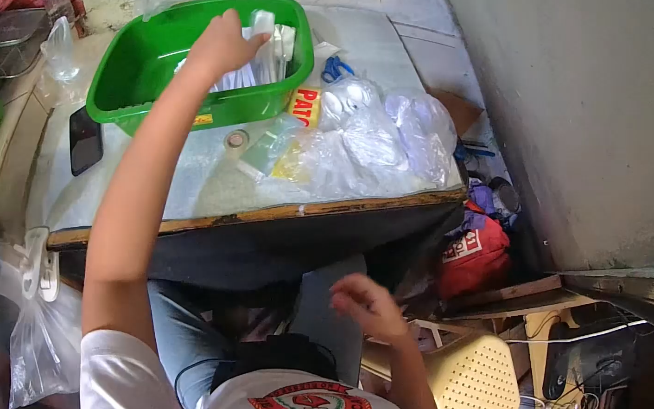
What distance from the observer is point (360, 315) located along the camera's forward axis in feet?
1.214

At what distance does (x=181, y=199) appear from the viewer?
1.348 feet

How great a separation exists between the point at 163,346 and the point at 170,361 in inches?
1.73

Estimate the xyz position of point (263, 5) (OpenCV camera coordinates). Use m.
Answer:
(-0.131, -0.400, 0.460)

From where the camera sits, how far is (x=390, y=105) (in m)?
0.506

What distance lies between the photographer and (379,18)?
0.674 meters

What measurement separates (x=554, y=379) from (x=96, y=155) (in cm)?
131.2

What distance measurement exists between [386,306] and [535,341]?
2.182 feet

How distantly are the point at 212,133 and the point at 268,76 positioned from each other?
0.143 metres

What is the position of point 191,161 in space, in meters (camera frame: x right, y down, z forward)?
(-0.230, -0.075, 0.440)

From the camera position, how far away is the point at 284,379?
0.356m

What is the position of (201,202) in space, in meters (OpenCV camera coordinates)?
(-0.197, -0.005, 0.417)

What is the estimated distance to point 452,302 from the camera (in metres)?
1.175

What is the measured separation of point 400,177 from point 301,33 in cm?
31.1

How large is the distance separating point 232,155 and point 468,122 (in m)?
1.107

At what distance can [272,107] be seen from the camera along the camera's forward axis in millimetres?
463

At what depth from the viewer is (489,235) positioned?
3.583 ft

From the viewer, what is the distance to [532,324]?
641mm
